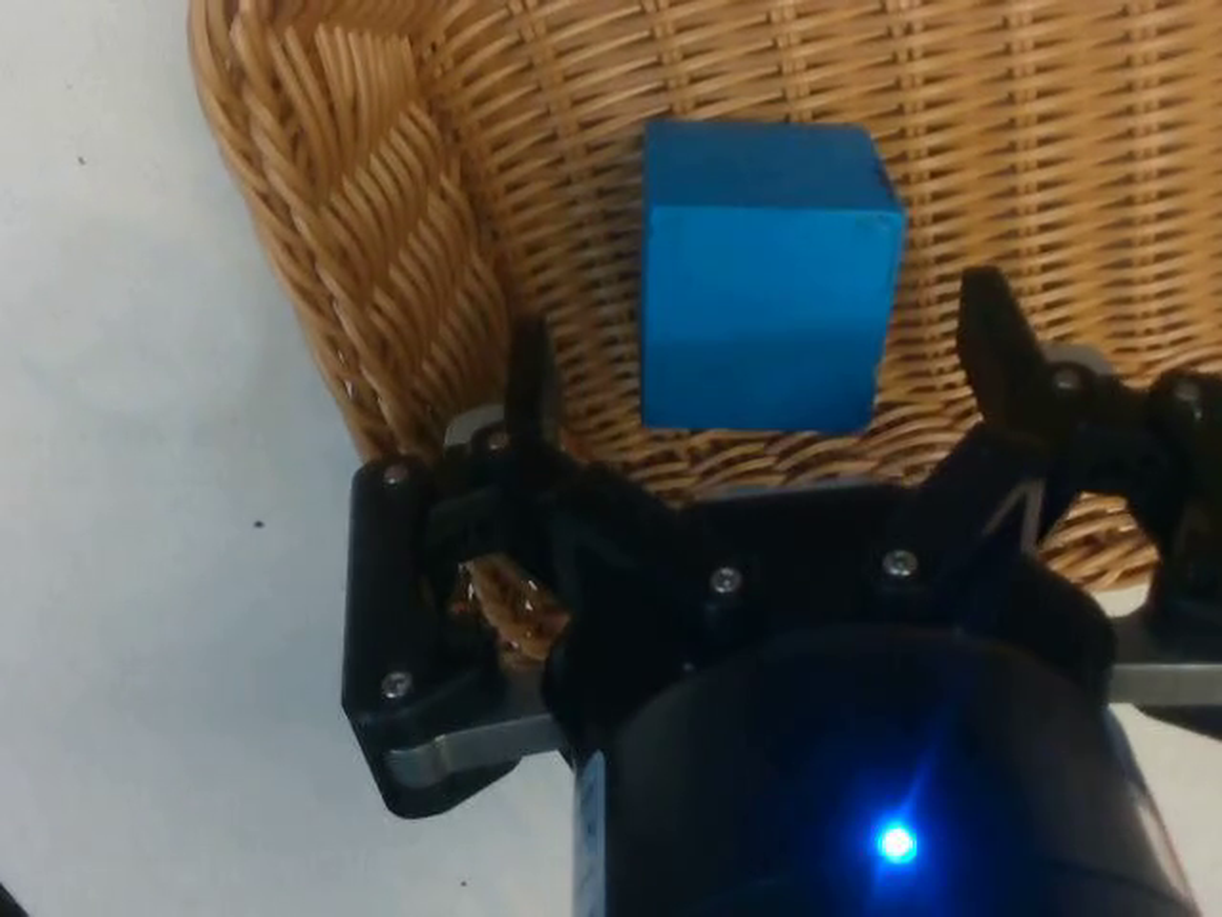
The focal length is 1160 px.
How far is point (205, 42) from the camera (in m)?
0.205
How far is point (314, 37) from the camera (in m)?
0.222
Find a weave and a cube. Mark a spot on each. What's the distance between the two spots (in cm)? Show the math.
Weave: pixel (382, 172), depth ≈ 24.7 cm
Cube: pixel (766, 277), depth ≈ 22.8 cm
Offset in the image plane ≈ 8.3 cm
Depth offset = 24.7 - 22.8 = 1.9 cm
Straight-line distance = √(offset in the image plane² + depth offset²) = √(8.3² + 1.9²) = 8.5 cm
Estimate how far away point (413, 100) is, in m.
0.257
